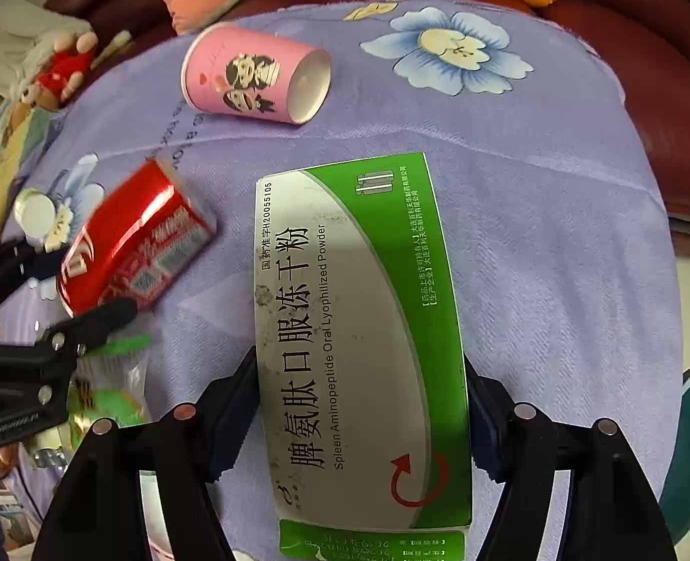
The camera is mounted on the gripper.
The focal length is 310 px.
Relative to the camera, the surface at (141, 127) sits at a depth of 22.5 cm.
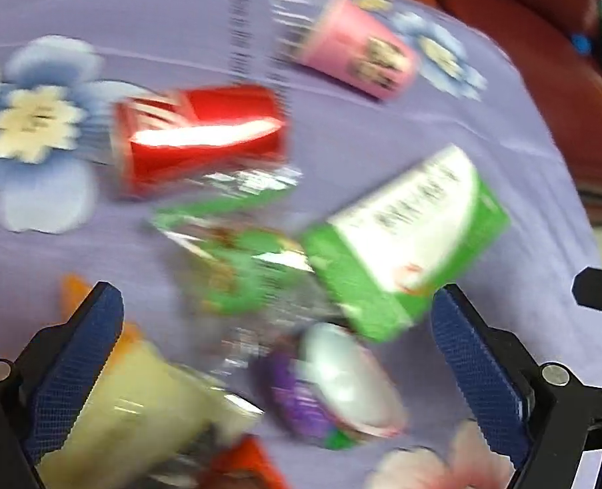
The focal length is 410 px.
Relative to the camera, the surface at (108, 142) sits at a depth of 23.2 cm.
